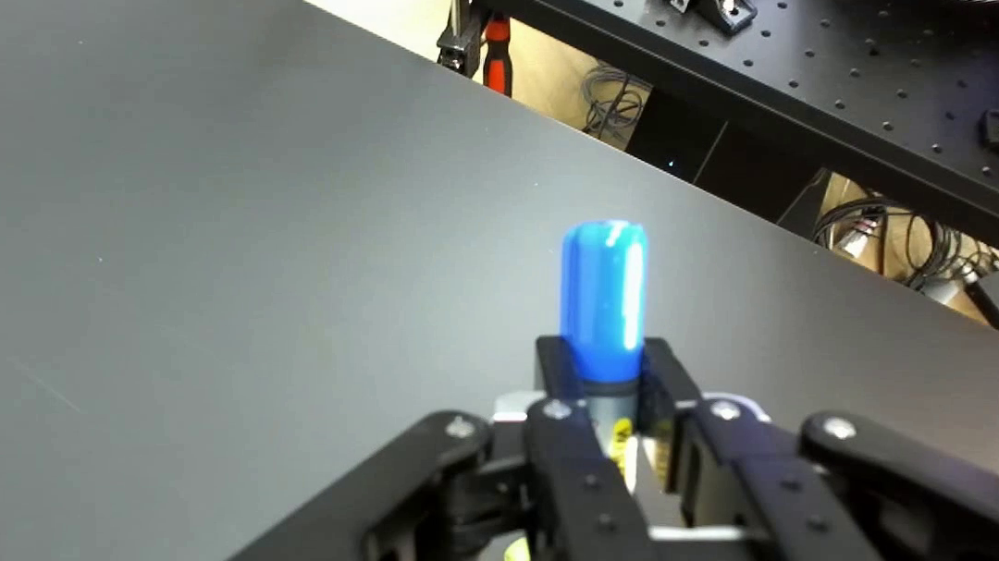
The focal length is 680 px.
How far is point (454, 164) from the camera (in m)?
0.43
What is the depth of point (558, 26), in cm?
46.2
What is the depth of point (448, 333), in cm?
37.8
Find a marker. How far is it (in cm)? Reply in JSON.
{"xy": [605, 246], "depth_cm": 15.7}
